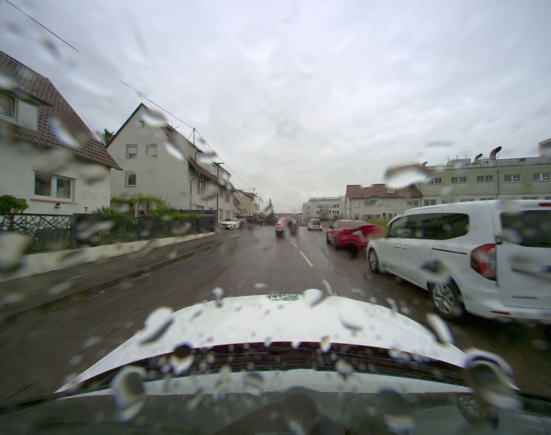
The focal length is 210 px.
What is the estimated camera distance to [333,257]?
7.86 m

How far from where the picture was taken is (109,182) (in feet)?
40.3

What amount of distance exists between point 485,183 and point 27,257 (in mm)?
64336

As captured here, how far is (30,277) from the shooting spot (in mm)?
5165

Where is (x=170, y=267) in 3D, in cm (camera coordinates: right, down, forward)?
(-370, 171, 700)

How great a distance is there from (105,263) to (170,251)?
8.26 ft

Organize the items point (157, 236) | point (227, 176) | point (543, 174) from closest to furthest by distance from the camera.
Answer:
point (157, 236) < point (227, 176) < point (543, 174)

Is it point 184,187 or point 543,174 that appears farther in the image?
point 543,174

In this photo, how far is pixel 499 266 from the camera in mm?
2576

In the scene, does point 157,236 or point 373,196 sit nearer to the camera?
point 157,236

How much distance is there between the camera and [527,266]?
252cm

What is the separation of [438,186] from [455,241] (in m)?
55.1

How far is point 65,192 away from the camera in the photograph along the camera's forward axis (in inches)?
400

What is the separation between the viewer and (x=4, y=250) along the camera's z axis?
481 centimetres

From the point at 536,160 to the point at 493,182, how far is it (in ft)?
35.0

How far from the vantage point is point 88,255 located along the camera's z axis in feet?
22.0

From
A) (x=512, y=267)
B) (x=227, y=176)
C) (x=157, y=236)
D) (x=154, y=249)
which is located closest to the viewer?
(x=512, y=267)

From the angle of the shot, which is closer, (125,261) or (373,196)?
(125,261)

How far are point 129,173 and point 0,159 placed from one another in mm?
14236

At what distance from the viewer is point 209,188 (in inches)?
1008

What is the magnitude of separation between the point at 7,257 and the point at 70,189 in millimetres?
6707

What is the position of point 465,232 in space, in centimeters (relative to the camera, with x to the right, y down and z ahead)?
(265, 23, 294)

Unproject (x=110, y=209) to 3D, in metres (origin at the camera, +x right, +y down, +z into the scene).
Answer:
(-7.98, -0.32, 9.73)
